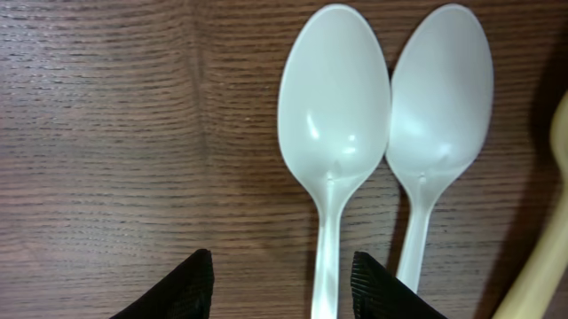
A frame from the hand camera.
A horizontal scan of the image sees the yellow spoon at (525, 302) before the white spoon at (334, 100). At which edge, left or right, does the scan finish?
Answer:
left
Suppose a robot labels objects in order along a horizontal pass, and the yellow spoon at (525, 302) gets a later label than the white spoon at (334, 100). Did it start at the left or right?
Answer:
left
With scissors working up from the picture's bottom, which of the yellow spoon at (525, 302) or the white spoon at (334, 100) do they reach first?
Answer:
the yellow spoon
